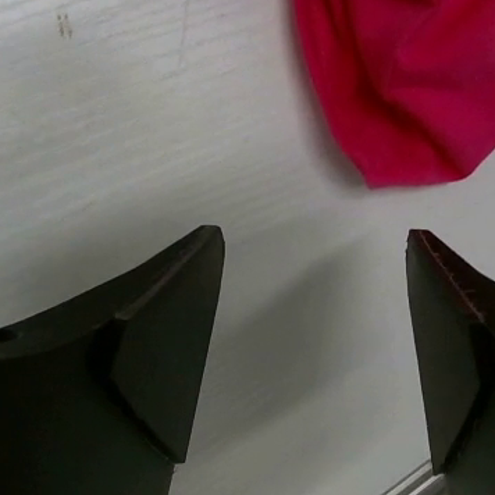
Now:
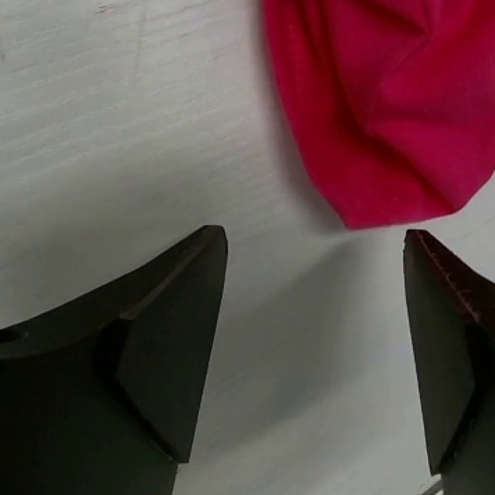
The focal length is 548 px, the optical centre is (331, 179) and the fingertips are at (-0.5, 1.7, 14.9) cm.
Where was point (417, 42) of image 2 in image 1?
[427, 13]
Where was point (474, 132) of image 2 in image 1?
[481, 100]
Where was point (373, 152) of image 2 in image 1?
[389, 119]
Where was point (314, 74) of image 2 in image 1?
[337, 48]
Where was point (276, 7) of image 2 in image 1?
out of view
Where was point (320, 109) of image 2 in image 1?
[342, 79]
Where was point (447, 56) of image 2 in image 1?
[454, 27]
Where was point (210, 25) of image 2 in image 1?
[245, 7]
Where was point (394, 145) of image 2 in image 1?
[409, 109]
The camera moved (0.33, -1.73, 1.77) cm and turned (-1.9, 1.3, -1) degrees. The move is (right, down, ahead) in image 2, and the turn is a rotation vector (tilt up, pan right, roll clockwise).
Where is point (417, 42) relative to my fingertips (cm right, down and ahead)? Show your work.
Same point in image 1: (427, 13)
Lens distortion: small
Corrected for the turn = (427, 13) rotated by (1.9, -1.3, 1) degrees = (418, -5)
Disparity in y = -5 - 42 = -47 px
Pixels from centre = -5 - 179 = -184 px
Depth = (focal length * move down - pixels from centre * move ahead) / disparity = (548 * (-1.73) - (-184) * 1.77) / (-47) = (-948.04 - (-325.68)) / (-47) = -622.36 / (-47) = 13.2 cm
Right of the camera = (x - centre x) * depth / focal length = (417 - 331) * 13.2 / 548 = 2.1 cm
Down from the camera = (y - centre y) * depth / focal length = (42 - 179) * 13.2 / 548 = -3.3 cm
From the fingertips = (right, down, depth) - fingertips = (2.1, -3.3, 13.2) - (-0.5, 1.7, 14.9) = (2.6, -5.0, -1.7) cm
Between the fingers? no
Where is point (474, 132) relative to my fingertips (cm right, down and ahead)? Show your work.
Same point in image 1: (481, 100)
Lens distortion: small
Corrected for the turn = (481, 100) rotated by (1.9, -1.3, 1) degrees = (470, 84)
Disparity in y = 84 - 132 = -48 px
Pixels from centre = 84 - 179 = -95 px
Depth = (focal length * move down - pixels from centre * move ahead) / disparity = (548 * (-1.73) - (-95) * 1.77) / (-48) = (-948.04 - (-168.15)) / (-48) = -779.89 / (-48) = 16.2 cm
Right of the camera = (x - centre x) * depth / focal length = (474 - 331) * 16.2 / 548 = 4.2 cm
Down from the camera = (y - centre y) * depth / focal length = (132 - 179) * 16.2 / 548 = -1.4 cm
From the fingertips = (right, down, depth) - fingertips = (4.2, -1.4, 16.2) - (-0.5, 1.7, 14.9) = (4.7, -3.1, 1.3) cm
Between the fingers? no
